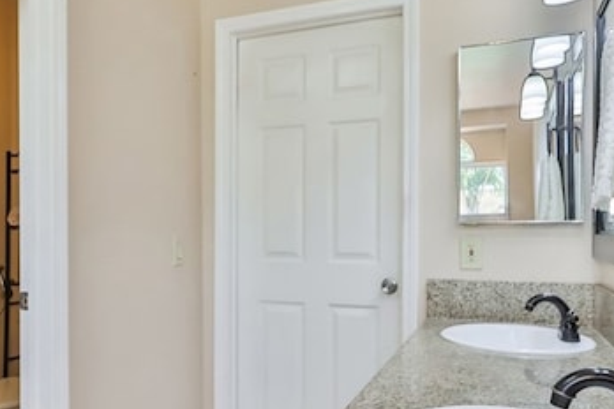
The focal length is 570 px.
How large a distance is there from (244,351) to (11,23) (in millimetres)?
2180

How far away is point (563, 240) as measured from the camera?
2.12 m

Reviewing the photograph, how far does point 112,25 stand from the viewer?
198 cm

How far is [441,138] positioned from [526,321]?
73cm

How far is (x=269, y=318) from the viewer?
251 centimetres

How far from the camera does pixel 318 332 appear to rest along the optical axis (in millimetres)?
2440

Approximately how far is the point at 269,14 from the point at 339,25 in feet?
1.00

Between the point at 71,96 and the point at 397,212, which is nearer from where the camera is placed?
the point at 71,96

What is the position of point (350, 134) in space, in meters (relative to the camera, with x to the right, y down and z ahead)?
(0.17, -0.29, 2.45)

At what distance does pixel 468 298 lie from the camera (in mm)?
2153

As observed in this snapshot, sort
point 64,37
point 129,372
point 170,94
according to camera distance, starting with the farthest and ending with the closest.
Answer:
point 170,94
point 129,372
point 64,37

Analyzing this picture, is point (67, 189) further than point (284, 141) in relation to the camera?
No

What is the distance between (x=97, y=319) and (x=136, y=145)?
0.67 meters

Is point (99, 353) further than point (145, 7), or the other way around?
point (145, 7)

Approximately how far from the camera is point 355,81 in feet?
8.10

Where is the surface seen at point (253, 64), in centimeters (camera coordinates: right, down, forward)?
(-25, -63, 260)

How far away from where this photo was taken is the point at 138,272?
6.80 ft

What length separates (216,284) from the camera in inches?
98.1

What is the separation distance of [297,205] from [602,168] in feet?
4.48

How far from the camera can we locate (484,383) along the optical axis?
45.3 inches

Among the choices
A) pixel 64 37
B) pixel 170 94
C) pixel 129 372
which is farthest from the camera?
pixel 170 94

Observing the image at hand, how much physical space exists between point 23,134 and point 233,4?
1290 mm

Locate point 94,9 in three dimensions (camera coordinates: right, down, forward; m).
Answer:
(-0.72, -0.66, 1.89)
